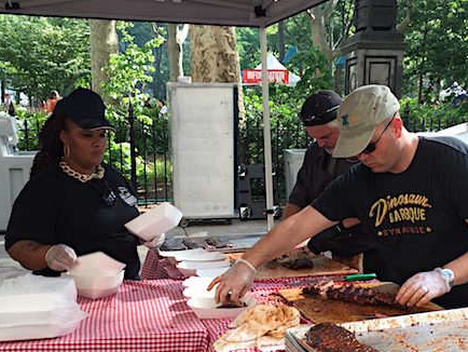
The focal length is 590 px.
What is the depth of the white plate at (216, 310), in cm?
242.8
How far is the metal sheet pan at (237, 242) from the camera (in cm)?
416.0
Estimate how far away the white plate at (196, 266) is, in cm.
325.4
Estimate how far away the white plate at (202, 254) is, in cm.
350.8
